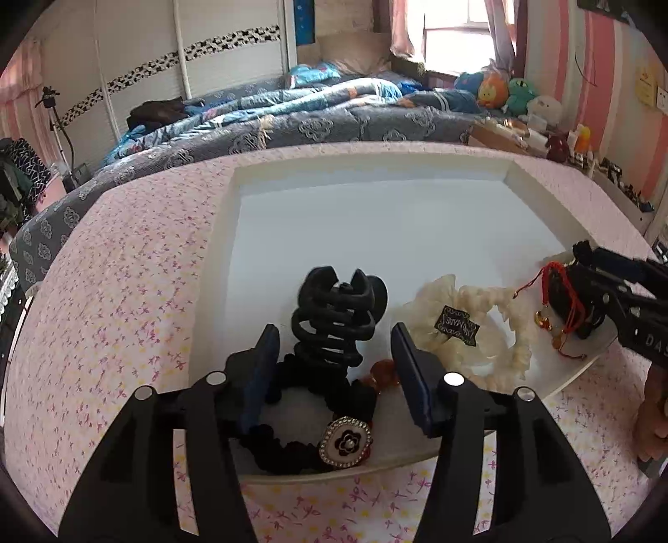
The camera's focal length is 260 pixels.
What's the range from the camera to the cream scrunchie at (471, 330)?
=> 4.7 inches.
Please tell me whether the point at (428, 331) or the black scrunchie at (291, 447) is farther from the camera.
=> The point at (428, 331).
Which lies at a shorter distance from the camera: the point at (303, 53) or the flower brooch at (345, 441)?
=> The flower brooch at (345, 441).
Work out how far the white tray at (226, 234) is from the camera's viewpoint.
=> 7.2 inches.
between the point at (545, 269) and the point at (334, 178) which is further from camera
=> The point at (334, 178).
